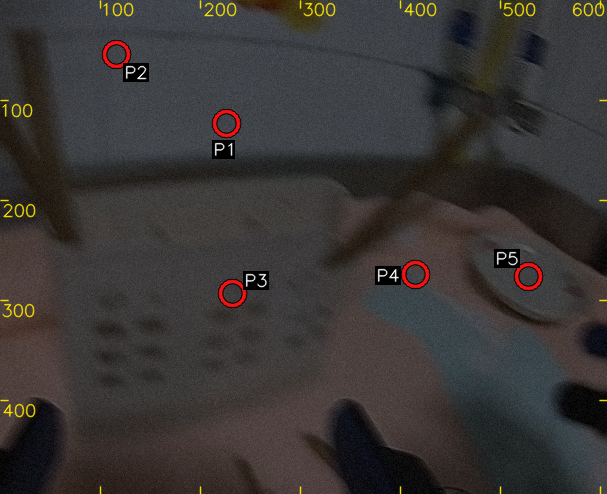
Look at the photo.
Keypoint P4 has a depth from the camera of 55 centimetres.
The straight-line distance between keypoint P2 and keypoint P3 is 22 centimetres.
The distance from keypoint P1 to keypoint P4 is 28 centimetres.
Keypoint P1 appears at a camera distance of 41 centimetres.
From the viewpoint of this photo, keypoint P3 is 25 centimetres away.
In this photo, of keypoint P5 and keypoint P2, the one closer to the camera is keypoint P2.
